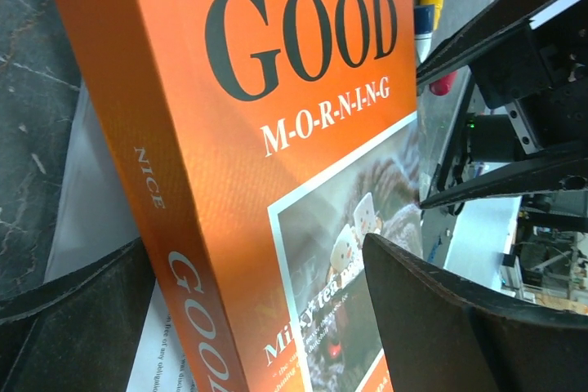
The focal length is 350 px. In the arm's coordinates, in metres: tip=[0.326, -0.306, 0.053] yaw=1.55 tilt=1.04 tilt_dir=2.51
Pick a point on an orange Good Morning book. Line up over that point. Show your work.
Orange Good Morning book: pixel (252, 91)
Where the gripper would land: (259, 241)
Offset right in the picture ≈ -0.025 m
Offset up in the picture ≈ 0.054 m
Picture right, in the arm's axes = (cos(yaw), sin(yaw)) = (cos(1.55), sin(1.55)) = (0.021, 1.000)
Picture up, in the arm's axes = (-sin(yaw), cos(yaw)) = (-1.000, 0.021)
Move = offset right × picture right + offset up × picture up = -0.025 × (0.021, 1.000) + 0.054 × (-1.000, 0.021) = (-0.055, -0.024) m
New position = tip + move = (0.326, -0.306) + (-0.055, -0.024) = (0.271, -0.330) m
Distance to move = √((-0.055)² + (-0.024)²) = 0.060 m
Lined up before moving (within 0.02 m)? 0.060 ≥ 0.02, so no
